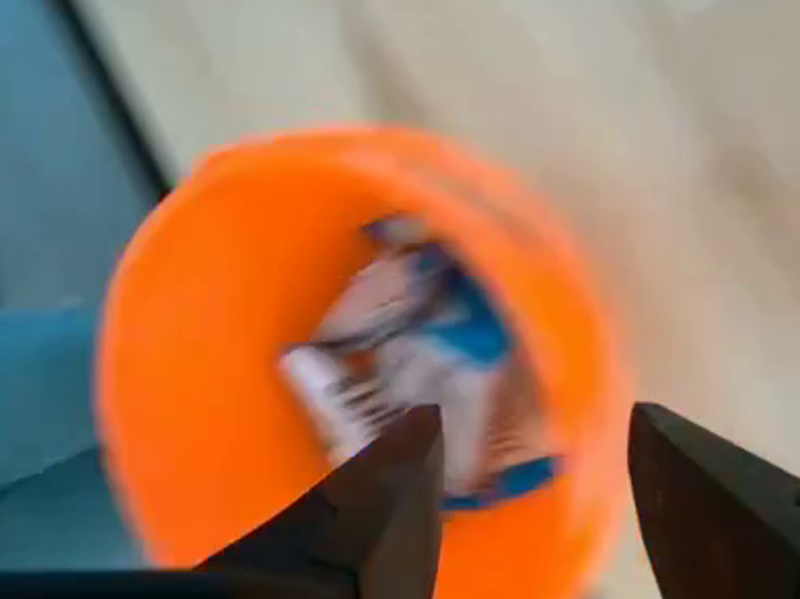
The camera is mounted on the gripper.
finger-to-orange basket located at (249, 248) gap (inches):
5
